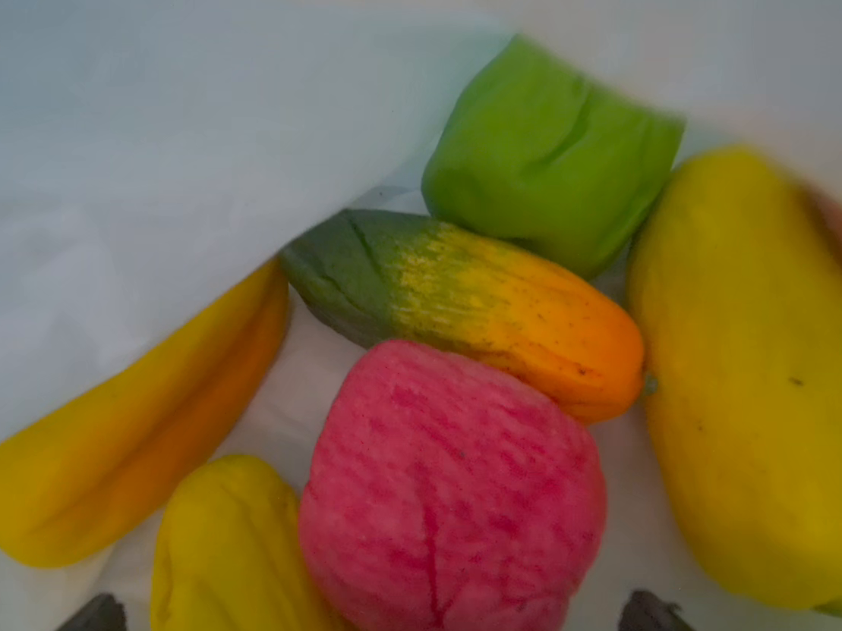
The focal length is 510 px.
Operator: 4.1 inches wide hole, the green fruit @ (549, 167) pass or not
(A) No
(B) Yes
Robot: (B) Yes
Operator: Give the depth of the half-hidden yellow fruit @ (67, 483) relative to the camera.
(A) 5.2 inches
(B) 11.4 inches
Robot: (A) 5.2 inches
